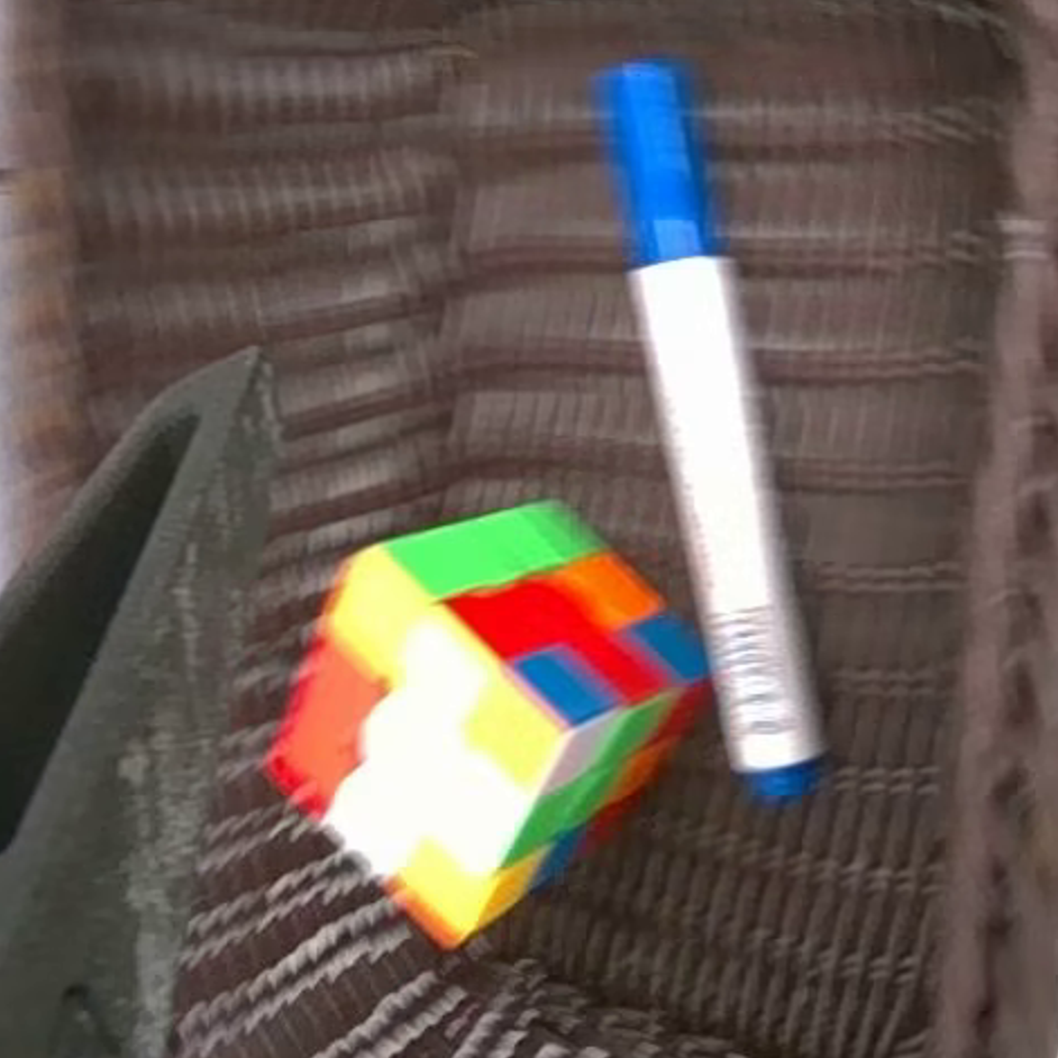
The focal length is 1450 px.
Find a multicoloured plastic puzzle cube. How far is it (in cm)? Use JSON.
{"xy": [484, 710], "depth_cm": 26.4}
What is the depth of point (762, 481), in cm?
28.5
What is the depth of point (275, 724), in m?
0.321
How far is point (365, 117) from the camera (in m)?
0.307
